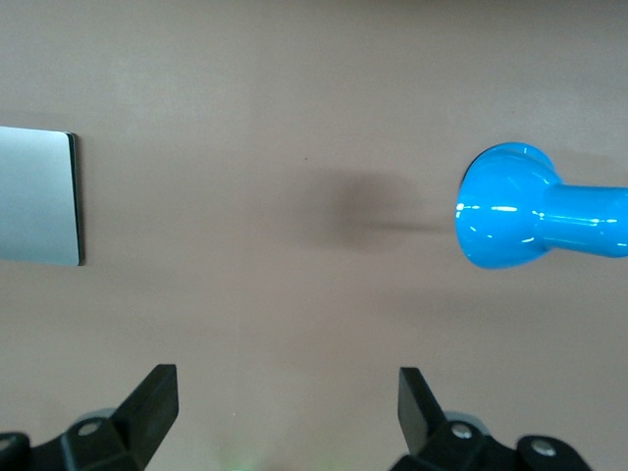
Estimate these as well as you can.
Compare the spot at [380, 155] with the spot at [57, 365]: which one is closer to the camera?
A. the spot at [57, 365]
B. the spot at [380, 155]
B.

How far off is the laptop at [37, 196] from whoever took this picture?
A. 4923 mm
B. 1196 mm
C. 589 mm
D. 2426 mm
C.

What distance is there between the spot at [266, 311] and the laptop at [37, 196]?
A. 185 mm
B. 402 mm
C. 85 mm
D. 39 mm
B.

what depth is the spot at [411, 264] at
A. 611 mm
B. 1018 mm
A.

